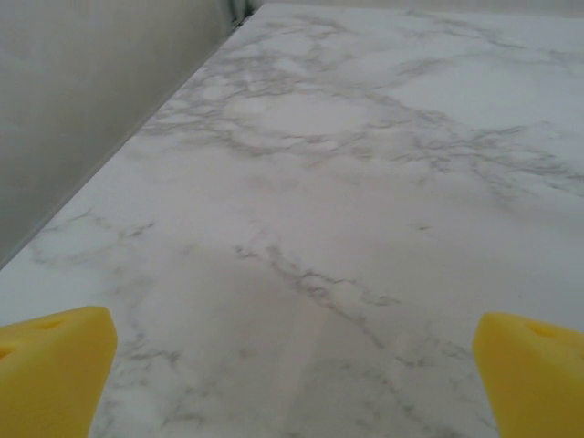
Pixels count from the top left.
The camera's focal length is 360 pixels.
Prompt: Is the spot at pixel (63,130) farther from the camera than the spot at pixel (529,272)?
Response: Yes.

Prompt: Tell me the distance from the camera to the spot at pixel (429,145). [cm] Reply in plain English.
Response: About 24.8 cm.

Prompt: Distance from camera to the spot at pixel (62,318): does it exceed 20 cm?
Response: No.

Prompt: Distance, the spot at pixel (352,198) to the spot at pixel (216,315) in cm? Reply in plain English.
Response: Estimated: 10.9 cm.

